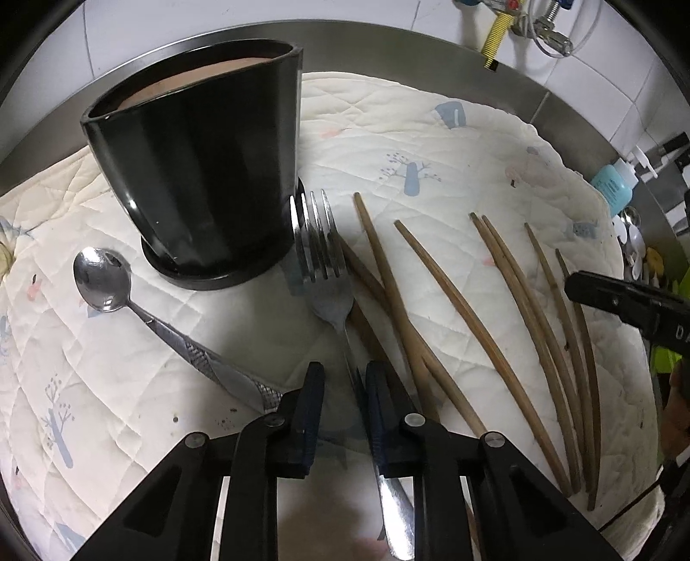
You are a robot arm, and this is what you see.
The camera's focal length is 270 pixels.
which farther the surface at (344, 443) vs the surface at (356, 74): the surface at (356, 74)
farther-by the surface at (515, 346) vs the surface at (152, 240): 42 mm
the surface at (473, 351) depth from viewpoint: 143 mm
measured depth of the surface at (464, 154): 232 mm
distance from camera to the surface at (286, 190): 127 mm
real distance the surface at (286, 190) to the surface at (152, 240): 74 mm
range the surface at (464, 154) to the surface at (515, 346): 203 mm
